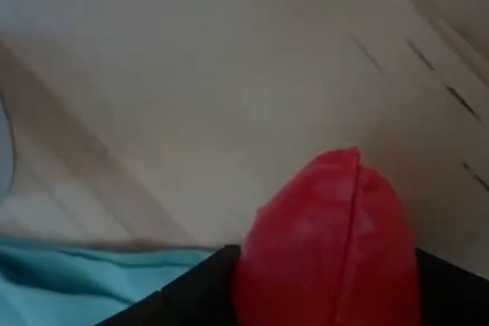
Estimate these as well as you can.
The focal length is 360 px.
Would you need to add to the light blue cloth @ <44, 287>'s x-coordinate to reach the centre's x?
[1] yes [2] no
[1] yes
If the robot turned its wrist camera as little as possible so that the larger red fruit @ <326, 292> ended up dead centre, would it turn right or left?
[1] right [2] left
[1] right
